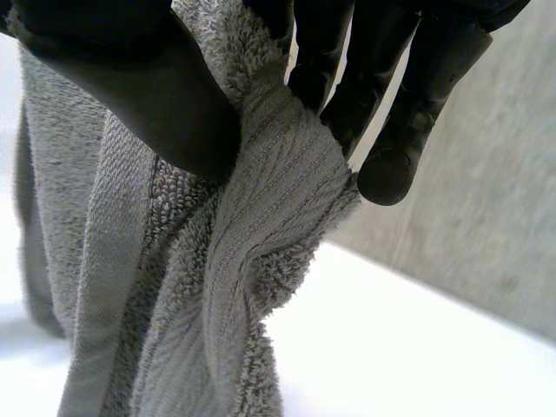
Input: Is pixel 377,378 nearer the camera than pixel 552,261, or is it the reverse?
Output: pixel 377,378
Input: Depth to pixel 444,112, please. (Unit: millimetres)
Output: 651 millimeters
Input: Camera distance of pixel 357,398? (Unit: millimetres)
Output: 421 millimeters
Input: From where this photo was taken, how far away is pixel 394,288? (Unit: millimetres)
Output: 684 millimeters
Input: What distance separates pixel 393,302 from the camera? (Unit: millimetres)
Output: 633 millimeters
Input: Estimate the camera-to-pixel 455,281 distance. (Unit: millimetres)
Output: 677 millimeters
